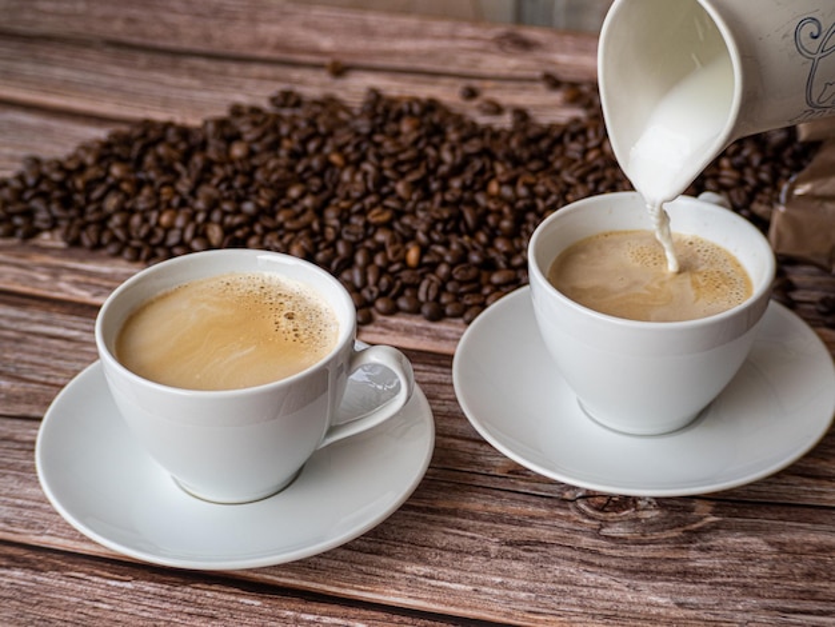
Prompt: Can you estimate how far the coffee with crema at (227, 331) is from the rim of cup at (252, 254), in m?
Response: ~0.044 meters

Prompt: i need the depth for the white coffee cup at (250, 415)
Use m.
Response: ~0.557 meters

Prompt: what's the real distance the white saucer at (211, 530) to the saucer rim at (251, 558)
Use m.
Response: ~0.028 meters

